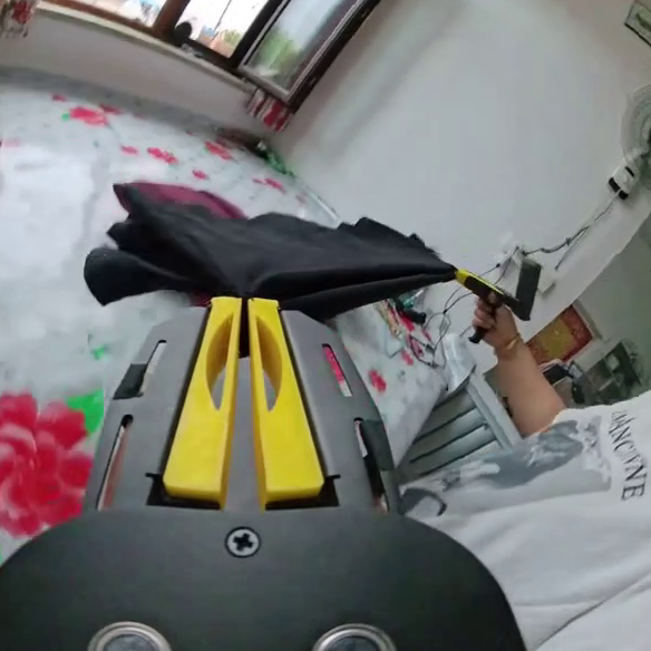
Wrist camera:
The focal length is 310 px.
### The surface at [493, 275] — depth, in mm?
The depth of the surface at [493, 275] is 1795 millimeters.

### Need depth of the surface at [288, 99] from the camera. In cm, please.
The range from the camera to the surface at [288, 99] is 181.0 centimeters.

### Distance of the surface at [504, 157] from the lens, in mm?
The surface at [504, 157] is at a depth of 1643 millimeters.

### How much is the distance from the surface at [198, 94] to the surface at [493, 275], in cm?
The distance from the surface at [198, 94] to the surface at [493, 275] is 227.7 centimeters.

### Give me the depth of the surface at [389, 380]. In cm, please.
Seen from the camera, the surface at [389, 380] lies at a depth of 124.0 centimeters.

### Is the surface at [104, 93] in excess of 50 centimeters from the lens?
yep

